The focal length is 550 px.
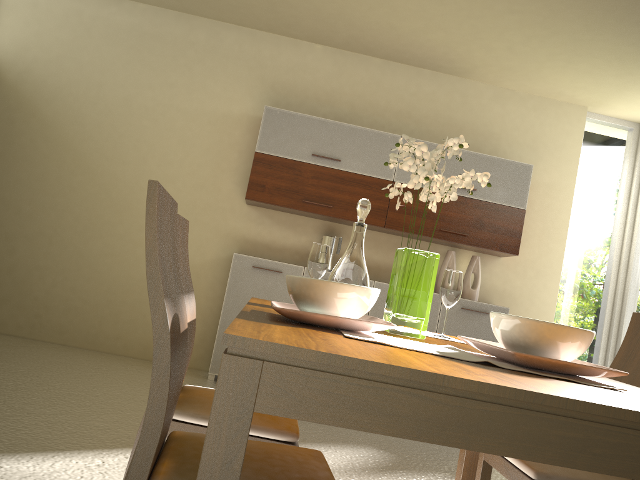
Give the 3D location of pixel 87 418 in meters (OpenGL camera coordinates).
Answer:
(-1.18, -0.91, -2.82)

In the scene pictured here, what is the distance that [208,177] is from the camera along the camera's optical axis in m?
4.77

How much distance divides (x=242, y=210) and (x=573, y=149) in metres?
3.07

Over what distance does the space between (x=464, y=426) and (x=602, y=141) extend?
5.22 meters

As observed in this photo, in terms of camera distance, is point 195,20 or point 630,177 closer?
point 195,20

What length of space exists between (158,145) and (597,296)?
4.20 meters

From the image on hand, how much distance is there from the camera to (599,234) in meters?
5.19

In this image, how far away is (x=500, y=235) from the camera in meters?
4.63

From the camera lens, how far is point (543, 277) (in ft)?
16.4

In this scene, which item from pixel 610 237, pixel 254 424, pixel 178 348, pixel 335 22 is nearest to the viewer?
pixel 178 348

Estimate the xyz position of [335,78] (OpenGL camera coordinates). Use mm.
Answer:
(136, 1439, -4938)

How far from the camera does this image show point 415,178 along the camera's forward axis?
1.63 metres

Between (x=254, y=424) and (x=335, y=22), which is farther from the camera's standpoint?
(x=335, y=22)

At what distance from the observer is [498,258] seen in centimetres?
497

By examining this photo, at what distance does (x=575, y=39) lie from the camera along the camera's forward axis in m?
4.02

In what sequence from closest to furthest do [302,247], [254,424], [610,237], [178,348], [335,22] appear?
[178,348], [254,424], [335,22], [302,247], [610,237]

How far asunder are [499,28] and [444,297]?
2.95 metres

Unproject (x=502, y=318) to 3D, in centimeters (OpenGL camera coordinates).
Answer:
(41, -18, -126)

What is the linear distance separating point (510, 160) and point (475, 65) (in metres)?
0.88

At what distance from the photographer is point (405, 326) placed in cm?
158

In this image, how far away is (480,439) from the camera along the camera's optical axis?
2.69 feet

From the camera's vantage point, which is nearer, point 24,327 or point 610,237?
point 24,327

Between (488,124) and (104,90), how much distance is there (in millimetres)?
3399
